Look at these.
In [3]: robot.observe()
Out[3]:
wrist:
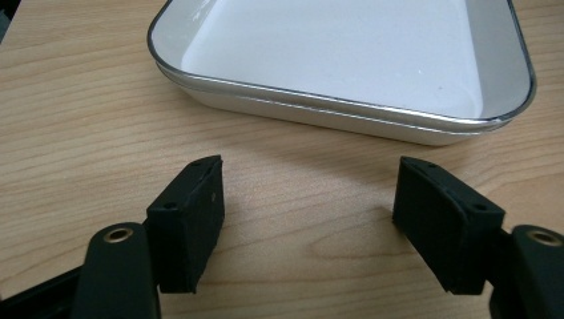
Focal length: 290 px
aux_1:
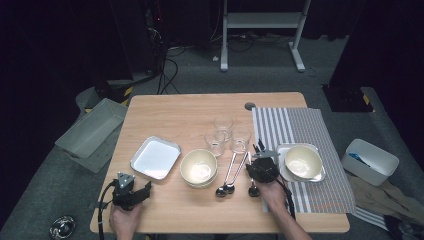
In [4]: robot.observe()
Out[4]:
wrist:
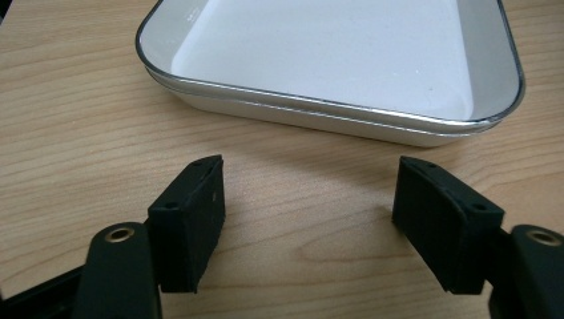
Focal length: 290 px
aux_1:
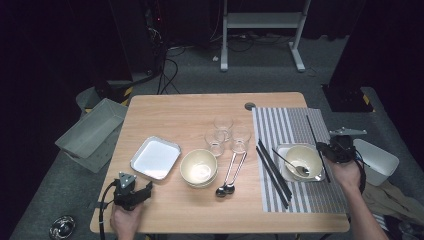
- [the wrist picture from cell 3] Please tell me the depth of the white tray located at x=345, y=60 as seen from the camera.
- approximately 0.142 metres
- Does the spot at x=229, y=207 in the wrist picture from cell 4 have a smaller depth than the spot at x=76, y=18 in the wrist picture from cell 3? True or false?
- true
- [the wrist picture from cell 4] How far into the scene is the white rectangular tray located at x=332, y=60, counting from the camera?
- approximately 0.148 metres
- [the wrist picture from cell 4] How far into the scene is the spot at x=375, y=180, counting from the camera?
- approximately 0.121 metres
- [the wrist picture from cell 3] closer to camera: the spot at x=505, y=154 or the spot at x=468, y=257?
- the spot at x=468, y=257
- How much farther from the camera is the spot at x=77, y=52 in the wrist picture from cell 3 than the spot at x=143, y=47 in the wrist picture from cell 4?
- 0.035 metres
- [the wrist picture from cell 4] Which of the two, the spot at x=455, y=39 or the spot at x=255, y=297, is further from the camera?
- the spot at x=455, y=39
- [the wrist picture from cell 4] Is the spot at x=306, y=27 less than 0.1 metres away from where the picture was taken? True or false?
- false
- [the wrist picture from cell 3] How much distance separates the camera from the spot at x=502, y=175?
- approximately 0.116 metres
